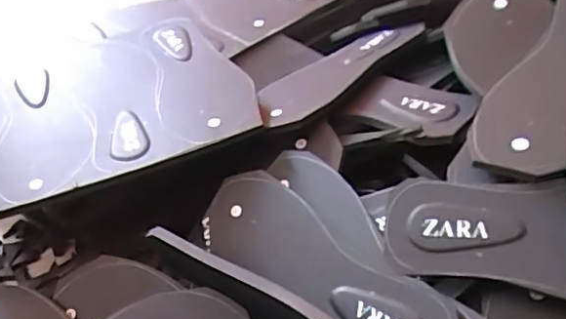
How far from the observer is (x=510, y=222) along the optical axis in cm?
42.0

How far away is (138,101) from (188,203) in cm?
12.6

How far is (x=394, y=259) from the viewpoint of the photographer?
1.457 ft

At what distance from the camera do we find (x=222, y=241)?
1.769 ft

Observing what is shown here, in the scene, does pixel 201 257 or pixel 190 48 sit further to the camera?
pixel 190 48

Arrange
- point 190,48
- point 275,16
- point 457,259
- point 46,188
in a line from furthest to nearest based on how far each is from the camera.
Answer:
point 275,16 > point 190,48 > point 46,188 > point 457,259

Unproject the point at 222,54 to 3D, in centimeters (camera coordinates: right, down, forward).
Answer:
(-7.0, -12.0, 64.7)

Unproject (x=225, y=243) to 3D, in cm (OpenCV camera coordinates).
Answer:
(-5.6, 8.1, 53.8)

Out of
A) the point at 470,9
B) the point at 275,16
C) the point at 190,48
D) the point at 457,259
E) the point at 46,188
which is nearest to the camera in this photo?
the point at 457,259

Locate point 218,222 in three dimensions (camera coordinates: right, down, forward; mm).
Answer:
(-63, 61, 536)

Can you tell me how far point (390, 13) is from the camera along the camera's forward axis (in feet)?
2.194

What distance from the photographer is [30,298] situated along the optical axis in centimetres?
51.7

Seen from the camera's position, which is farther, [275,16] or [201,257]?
[275,16]

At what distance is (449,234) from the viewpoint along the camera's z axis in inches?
17.16

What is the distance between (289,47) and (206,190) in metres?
0.203

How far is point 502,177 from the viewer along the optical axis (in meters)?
0.440

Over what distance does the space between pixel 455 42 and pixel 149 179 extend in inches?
13.44

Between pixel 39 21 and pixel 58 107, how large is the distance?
0.442m

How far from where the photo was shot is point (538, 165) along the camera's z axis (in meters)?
0.439

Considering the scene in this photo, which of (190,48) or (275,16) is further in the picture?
(275,16)

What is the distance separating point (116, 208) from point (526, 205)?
40.6 centimetres

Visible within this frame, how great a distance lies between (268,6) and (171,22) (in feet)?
0.470

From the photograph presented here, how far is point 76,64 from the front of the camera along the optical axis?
66.3 cm
